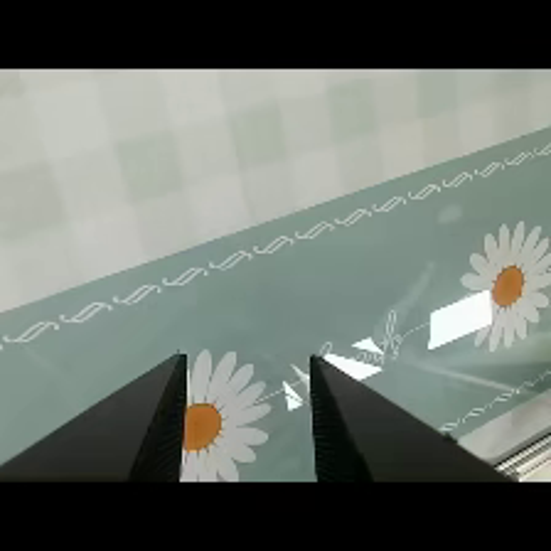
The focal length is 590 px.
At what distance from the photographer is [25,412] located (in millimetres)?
374

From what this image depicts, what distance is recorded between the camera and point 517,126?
19.55 inches

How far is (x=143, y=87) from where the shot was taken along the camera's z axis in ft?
1.175

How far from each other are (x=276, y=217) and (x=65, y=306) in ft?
0.510

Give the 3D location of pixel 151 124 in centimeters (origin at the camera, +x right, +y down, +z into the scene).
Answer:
(-6.5, -10.0, 36.5)

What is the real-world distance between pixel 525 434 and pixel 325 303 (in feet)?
0.979

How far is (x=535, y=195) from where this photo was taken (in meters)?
0.526

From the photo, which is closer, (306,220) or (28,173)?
(28,173)

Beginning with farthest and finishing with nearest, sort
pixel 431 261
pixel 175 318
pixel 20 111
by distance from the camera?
pixel 431 261, pixel 175 318, pixel 20 111

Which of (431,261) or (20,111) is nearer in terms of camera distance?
(20,111)

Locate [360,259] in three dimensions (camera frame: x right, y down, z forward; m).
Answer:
(0.081, -0.020, 0.460)

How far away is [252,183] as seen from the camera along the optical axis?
0.405 m

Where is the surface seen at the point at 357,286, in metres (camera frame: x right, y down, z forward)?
(0.080, 0.001, 0.465)

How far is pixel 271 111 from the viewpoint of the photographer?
1.305ft

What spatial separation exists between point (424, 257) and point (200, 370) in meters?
0.208

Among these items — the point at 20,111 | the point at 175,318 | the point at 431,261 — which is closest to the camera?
the point at 20,111

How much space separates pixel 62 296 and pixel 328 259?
0.636 feet

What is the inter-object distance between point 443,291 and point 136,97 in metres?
0.302

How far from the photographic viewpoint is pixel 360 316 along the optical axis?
474mm

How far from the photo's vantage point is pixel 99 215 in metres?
0.366

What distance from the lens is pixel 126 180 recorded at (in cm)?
36.7

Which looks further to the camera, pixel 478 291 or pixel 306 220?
pixel 478 291

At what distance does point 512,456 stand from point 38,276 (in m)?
0.495
